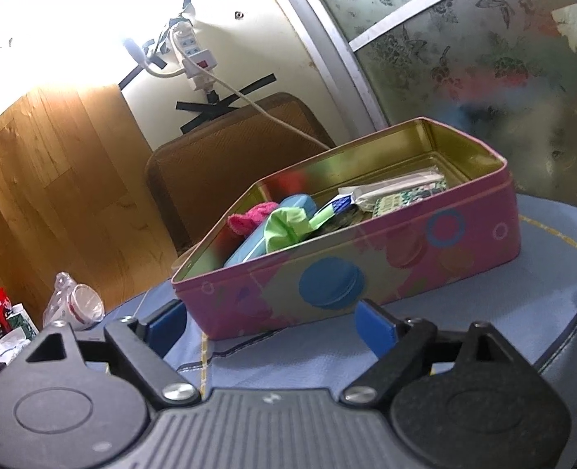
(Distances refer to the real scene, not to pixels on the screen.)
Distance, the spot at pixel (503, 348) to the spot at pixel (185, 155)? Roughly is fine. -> about 58 cm
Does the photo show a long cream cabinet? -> no
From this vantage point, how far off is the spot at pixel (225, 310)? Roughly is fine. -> about 25 cm
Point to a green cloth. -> (286, 223)
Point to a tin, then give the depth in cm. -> (360, 271), 21 cm
